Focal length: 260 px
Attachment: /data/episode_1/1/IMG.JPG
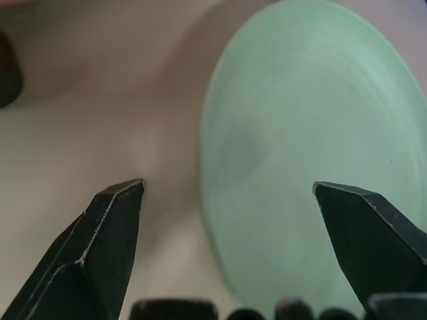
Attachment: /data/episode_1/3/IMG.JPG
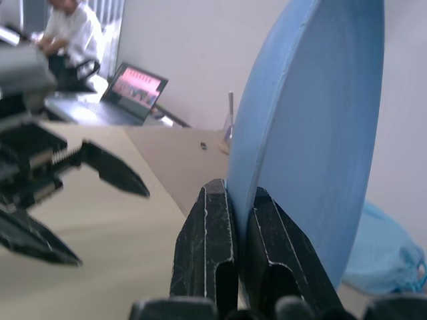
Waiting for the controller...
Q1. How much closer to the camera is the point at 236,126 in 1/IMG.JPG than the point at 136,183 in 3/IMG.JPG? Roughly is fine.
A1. 10 centimeters

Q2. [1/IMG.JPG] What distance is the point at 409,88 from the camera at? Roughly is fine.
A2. 19 centimeters

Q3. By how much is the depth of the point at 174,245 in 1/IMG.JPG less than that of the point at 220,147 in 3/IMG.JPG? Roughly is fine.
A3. 64 centimeters

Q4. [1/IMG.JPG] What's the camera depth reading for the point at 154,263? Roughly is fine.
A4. 10 centimeters

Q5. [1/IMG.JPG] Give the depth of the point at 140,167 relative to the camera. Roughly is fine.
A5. 10 centimeters

